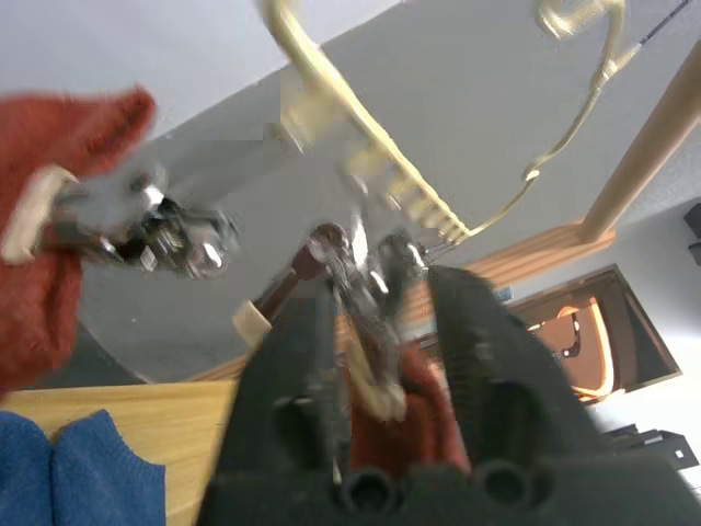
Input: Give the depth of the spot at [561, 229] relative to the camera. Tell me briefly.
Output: Roughly 509 mm.
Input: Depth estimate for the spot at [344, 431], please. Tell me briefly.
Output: Maybe 72 mm.
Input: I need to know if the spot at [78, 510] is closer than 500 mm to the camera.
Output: yes
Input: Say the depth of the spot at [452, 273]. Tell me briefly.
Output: Depth: 94 mm.
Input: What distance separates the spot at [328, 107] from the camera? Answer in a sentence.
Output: It's 123 mm away.
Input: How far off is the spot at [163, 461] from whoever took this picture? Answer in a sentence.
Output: I'd estimate 345 mm.
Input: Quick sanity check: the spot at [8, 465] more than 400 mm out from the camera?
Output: no
